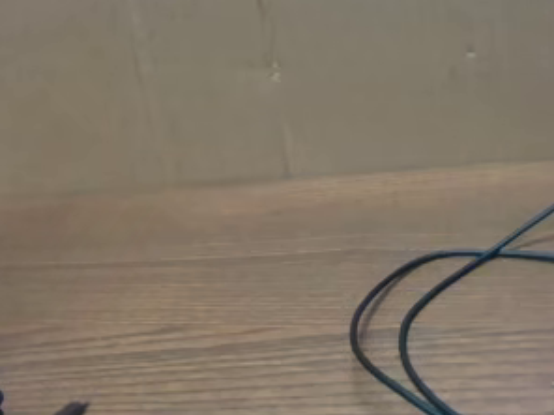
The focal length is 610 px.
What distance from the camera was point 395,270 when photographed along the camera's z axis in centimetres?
46.6

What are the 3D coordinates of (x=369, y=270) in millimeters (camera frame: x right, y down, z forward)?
(72, 48, 476)

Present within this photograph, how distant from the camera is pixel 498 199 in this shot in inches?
21.29

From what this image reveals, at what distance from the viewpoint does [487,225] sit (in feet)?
1.658

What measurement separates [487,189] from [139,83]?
37.9cm

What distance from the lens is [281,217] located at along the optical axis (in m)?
0.586

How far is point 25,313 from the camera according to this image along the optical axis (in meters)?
0.510

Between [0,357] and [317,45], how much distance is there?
39.5cm

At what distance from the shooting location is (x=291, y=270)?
49.9cm

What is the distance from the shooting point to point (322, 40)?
597mm

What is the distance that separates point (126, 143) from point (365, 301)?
0.377m

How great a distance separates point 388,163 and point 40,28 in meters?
0.408

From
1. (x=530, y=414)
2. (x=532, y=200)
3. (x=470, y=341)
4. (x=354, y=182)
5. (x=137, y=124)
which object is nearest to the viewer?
(x=530, y=414)

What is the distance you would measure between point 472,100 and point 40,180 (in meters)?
0.512

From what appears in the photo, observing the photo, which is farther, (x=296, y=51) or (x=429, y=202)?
(x=296, y=51)

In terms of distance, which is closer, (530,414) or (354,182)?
(530,414)

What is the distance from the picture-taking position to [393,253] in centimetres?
49.2

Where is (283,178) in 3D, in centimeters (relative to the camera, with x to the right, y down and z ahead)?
(0.7, -3.3, 67.1)

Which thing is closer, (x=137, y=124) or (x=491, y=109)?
(x=491, y=109)

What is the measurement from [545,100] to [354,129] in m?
0.185

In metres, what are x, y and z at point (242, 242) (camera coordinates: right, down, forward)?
(-0.031, 0.031, 0.554)

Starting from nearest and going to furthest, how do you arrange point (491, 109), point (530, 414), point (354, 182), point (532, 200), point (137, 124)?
point (530, 414)
point (532, 200)
point (491, 109)
point (354, 182)
point (137, 124)

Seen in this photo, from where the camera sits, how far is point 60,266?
57.5cm
